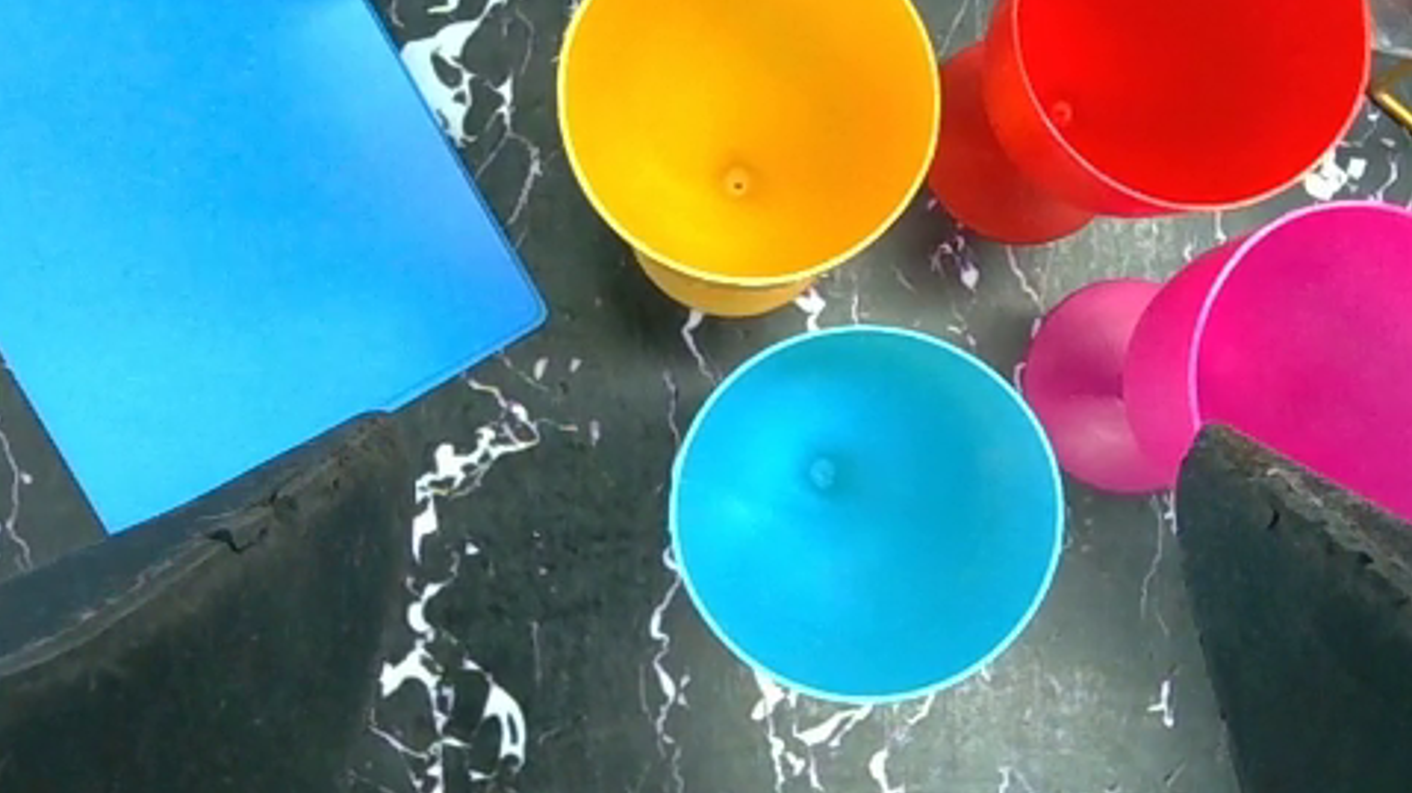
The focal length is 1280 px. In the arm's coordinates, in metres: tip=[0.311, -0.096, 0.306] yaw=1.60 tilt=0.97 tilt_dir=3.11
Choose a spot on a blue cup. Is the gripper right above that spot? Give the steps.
Blue cup: at (865, 487)
Spot straight below the gripper: (742, 428)
Offset right in the image ≈ 0.037 m
Offset up in the image ≈ -0.018 m
Image right, in the arm's axes = (cos(yaw), sin(yaw)) = (cos(1.60), sin(1.60)) = (-0.029, 1.000)
Image up, in the arm's axes = (-sin(yaw), cos(yaw)) = (-1.000, -0.029)
Move = offset right × image right + offset up × image up = 0.037 × (-0.029, 1.000) + (-0.018) × (-1.000, -0.029) = (0.017, 0.038) m
Target = tip + move = (0.311, -0.096) + (0.017, 0.038) = (0.328, -0.058) m
Length of the move = √(0.017² + 0.038²) = 0.042 m
Lined up (within 0.02 m)? 0.042 ≥ 0.02, so no
